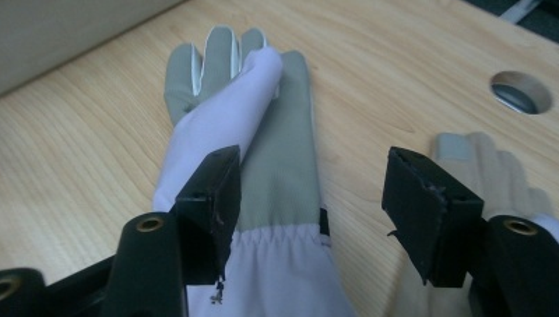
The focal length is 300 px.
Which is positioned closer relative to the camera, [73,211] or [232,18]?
[73,211]

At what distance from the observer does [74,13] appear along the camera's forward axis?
0.25 meters

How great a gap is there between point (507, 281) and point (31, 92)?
0.33 meters

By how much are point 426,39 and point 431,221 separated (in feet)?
0.90

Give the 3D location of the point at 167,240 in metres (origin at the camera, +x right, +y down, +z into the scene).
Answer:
(-0.024, 0.017, 0.064)

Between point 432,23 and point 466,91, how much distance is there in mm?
93

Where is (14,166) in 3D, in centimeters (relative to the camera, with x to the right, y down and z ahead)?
(-19.0, 0.6, 21.9)

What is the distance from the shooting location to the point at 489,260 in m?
0.06

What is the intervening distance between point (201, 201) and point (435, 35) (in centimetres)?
30.8

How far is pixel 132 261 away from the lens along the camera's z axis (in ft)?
0.19

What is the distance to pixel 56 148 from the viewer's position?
0.23 m

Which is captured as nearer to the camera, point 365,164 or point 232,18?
point 365,164

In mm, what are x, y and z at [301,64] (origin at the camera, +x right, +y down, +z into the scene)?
(17, -75, 242)

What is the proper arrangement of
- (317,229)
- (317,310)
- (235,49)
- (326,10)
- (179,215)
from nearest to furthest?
(179,215)
(317,310)
(317,229)
(235,49)
(326,10)

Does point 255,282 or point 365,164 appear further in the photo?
point 365,164

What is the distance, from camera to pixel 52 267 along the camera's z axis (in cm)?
18.4

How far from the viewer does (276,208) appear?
0.17 m

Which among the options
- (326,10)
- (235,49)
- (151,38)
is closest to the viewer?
(235,49)

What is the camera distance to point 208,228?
0.07m

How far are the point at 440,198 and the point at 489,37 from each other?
30.7cm

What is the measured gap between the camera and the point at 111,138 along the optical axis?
0.758 ft

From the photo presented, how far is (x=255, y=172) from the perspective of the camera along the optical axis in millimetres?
184

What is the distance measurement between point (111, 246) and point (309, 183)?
130mm
